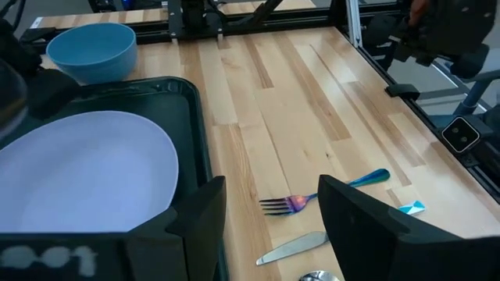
Query: For the plate at (89, 168) to come late in a sideways sweep across the picture, which side should the sweep start on, left or right?
Result: right
Query: A puck slides from the plate at (89, 168) horizontally toward the left border of the image. Will it go over the image's central vertical line?
Result: no
